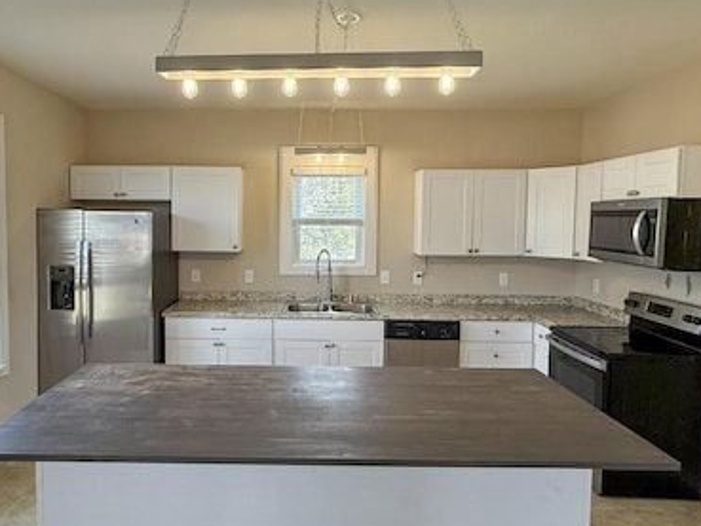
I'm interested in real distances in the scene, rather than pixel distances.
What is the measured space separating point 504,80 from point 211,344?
2850 millimetres

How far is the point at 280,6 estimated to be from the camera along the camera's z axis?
2485 millimetres

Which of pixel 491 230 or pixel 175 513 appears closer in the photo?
pixel 175 513

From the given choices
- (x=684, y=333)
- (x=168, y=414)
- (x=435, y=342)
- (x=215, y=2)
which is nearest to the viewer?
(x=168, y=414)

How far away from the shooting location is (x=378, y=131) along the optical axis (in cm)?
475

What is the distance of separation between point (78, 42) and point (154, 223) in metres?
1.42

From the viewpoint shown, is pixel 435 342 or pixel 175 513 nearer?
pixel 175 513

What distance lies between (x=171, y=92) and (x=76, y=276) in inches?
60.5

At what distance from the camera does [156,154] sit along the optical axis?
15.1 ft

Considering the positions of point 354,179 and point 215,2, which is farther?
point 354,179

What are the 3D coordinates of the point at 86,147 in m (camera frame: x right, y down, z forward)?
(-2.33, -1.02, 4.57)

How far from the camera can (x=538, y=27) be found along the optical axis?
9.26 feet

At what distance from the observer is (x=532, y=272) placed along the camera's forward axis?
4.91m

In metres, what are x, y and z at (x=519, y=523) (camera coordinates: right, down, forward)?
(0.63, 0.99, 2.18)

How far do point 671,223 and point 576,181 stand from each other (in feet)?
3.67

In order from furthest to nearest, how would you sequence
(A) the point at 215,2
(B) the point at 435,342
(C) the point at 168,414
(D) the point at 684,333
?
(B) the point at 435,342, (D) the point at 684,333, (A) the point at 215,2, (C) the point at 168,414

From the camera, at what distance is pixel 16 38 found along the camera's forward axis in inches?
111

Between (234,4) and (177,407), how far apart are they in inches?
70.9

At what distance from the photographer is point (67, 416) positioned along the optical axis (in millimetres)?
1935

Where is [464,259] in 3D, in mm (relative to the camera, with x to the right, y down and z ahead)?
(970, -41, 4878)

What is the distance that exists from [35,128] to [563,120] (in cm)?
425

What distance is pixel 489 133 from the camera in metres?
4.81

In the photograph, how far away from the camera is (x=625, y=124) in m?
4.16
